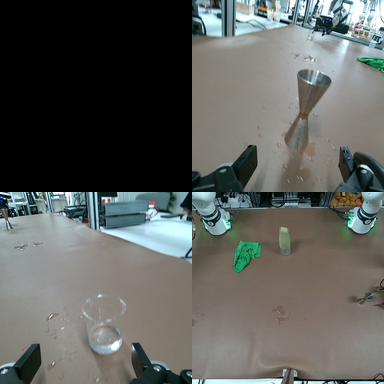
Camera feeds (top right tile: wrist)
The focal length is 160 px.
Operator: fingertips to the jigger at (308, 107), full move in tool frame pls
No need to be exact.
Robot: right: 1 centimetre, up: 4 centimetres, forward: 6 centimetres
